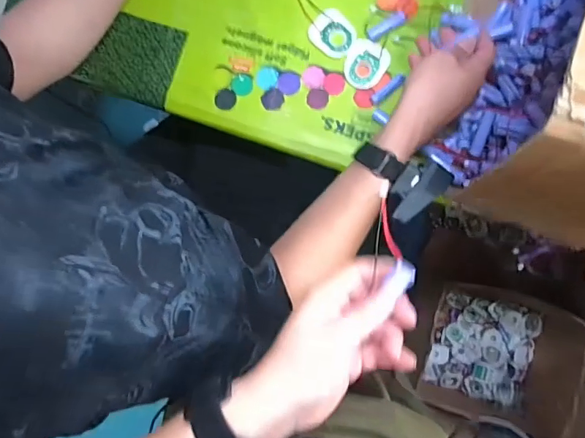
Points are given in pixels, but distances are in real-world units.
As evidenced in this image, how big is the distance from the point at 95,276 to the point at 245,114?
41.3 centimetres

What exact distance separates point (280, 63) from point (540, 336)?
1047mm

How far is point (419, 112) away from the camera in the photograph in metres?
0.45

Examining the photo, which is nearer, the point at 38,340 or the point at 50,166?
the point at 38,340

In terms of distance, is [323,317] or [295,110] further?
[295,110]

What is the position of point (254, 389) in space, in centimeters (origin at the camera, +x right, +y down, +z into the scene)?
(-2.3, 10.4, 28.4)

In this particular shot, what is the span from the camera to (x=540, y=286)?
46.88 inches

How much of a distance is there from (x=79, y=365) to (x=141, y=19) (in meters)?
0.51

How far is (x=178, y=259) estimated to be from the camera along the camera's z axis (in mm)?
272

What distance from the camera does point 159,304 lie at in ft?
0.83

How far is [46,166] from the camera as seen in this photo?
0.28 meters

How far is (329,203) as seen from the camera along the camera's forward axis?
48.5 cm

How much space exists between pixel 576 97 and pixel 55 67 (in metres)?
0.57

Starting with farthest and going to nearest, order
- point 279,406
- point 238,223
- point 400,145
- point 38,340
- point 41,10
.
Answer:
point 238,223
point 41,10
point 400,145
point 279,406
point 38,340

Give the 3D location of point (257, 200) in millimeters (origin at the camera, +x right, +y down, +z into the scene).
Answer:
(-60, -32, 791)

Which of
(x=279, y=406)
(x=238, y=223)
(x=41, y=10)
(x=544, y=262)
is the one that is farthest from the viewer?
(x=544, y=262)

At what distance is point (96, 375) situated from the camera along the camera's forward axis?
248 mm

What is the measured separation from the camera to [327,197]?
49.1 centimetres

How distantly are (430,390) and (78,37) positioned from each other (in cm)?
120.4

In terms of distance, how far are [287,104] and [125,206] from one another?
37.3 centimetres

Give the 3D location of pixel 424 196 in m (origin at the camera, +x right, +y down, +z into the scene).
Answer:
(0.127, -0.022, 0.451)

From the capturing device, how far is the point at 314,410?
0.29 metres

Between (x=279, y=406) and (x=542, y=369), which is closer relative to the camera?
(x=279, y=406)
